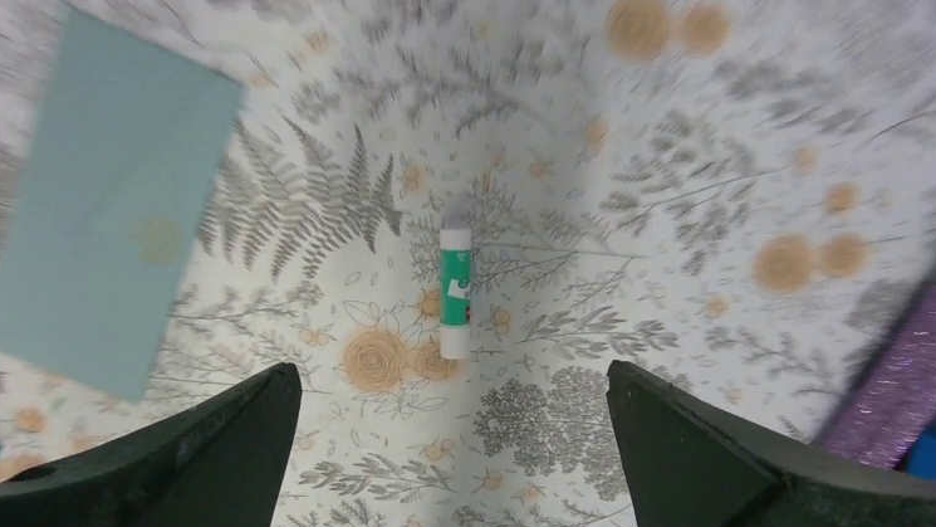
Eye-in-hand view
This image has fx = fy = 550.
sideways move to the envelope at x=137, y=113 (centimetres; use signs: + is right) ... -19.1
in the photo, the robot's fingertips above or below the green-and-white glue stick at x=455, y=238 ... below
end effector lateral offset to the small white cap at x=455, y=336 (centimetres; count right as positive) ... 0.1
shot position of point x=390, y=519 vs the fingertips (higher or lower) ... lower
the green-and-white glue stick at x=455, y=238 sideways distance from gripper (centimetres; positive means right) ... 0.1
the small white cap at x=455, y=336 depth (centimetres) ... 34.5
